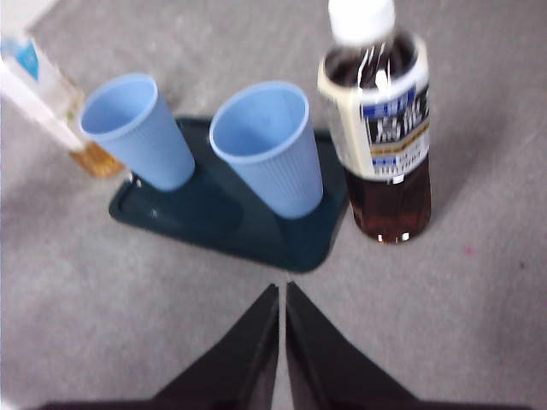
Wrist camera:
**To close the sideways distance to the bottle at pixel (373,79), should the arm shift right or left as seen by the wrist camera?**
right

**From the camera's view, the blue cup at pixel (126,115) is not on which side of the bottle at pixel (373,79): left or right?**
right

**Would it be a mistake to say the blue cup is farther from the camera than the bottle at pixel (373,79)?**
no

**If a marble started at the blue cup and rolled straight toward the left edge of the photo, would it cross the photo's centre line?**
no

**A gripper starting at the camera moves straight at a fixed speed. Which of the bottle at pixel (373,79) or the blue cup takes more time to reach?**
the blue cup

